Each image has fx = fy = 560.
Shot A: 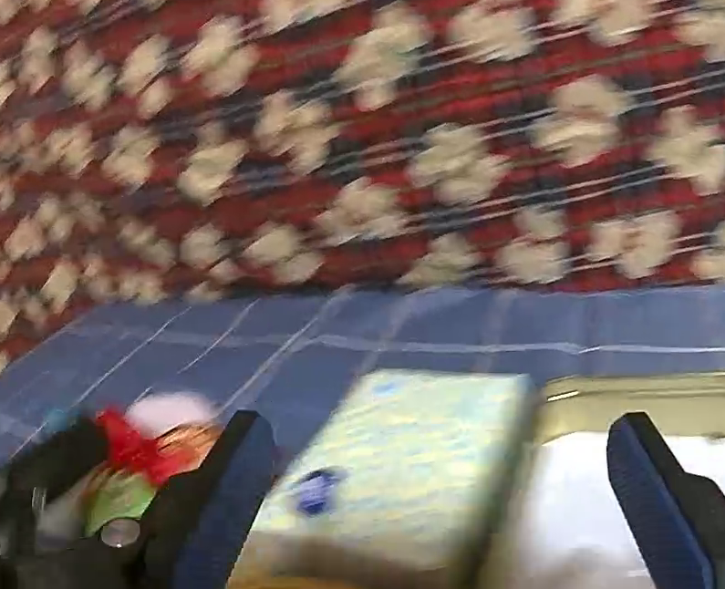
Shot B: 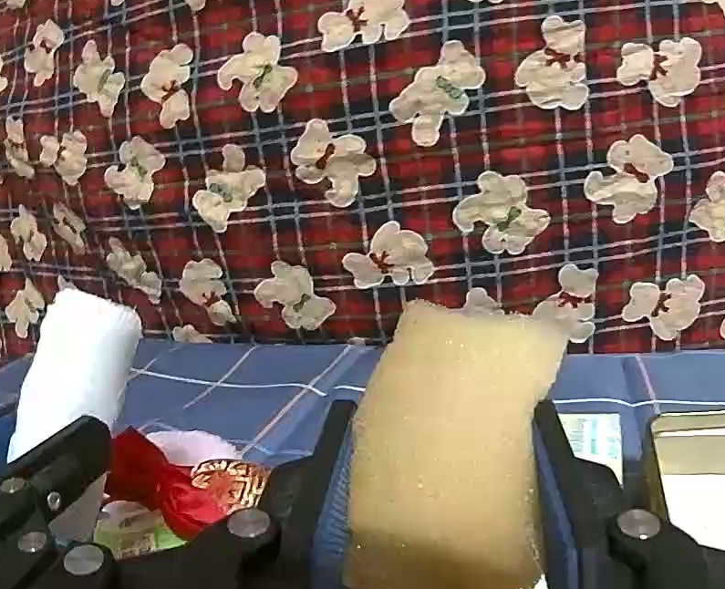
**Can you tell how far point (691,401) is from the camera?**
34.9cm

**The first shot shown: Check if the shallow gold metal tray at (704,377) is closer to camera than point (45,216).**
Yes

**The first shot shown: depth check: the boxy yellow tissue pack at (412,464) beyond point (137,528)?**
Yes

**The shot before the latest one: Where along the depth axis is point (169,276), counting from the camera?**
65.0cm

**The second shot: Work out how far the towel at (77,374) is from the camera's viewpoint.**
15.5cm

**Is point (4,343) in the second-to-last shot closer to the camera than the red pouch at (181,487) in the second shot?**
No

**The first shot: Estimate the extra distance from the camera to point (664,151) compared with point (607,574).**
19.1cm

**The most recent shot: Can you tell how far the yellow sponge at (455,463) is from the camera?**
10.2cm

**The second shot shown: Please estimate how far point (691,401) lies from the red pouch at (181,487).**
33.8cm

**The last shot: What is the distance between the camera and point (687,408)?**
33.9cm

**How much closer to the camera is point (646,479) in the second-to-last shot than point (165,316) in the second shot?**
49.6cm

